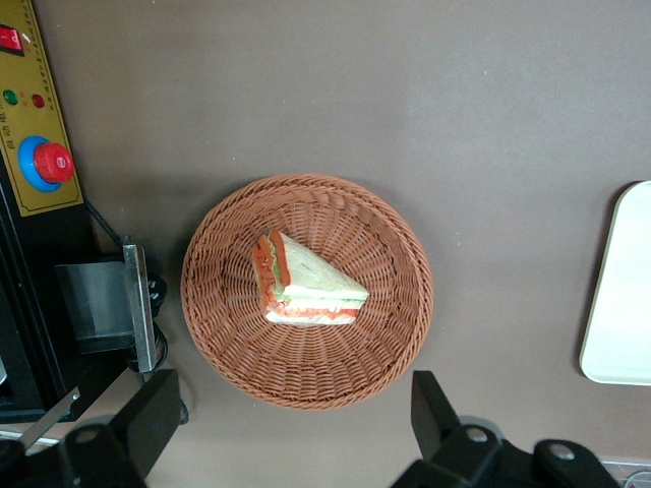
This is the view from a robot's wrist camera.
- Work out how far the spot at (349, 263) is from the camera's viewpoint. Give it in cm. No need to be exact. Digits only.
= 48
- Is the spot at (578, 393) less than 20 centimetres away from where the picture was taken? True or false?
= False
- How far is it from the spot at (578, 393) over to the spot at (120, 438)? Give it in cm. No need to be exact. Digits only.
= 60
- Which one is more in the foreground, the spot at (47, 344) or the spot at (519, 237)?
= spot at (47, 344)
- How far does the camera sit from the spot at (391, 166)? Give it in cm. No need to be exact. Digits only.
= 47
- Compare the depth of the spot at (26, 67) and the spot at (120, 438). Which is farther?
= spot at (26, 67)
